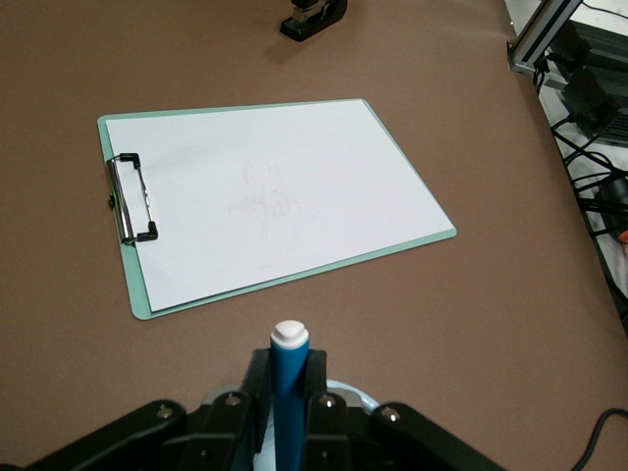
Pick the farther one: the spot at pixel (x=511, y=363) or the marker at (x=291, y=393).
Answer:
the spot at pixel (x=511, y=363)
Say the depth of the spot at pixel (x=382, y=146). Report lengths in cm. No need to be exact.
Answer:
approx. 44 cm
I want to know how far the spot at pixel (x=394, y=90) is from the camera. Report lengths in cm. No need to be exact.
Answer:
approx. 52 cm
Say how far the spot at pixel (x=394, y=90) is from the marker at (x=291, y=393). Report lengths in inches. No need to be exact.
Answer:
approx. 19 in
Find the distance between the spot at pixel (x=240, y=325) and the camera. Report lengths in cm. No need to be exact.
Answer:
approx. 28 cm
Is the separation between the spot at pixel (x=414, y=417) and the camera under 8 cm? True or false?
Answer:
false
